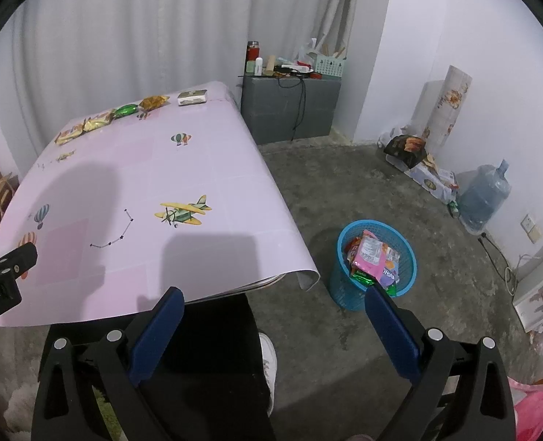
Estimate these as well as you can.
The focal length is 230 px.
point (353, 284) distance from lens = 52.7 cm.
point (139, 147) distance from lens = 35.4 cm.
point (112, 99) distance from lens = 84.3 cm.
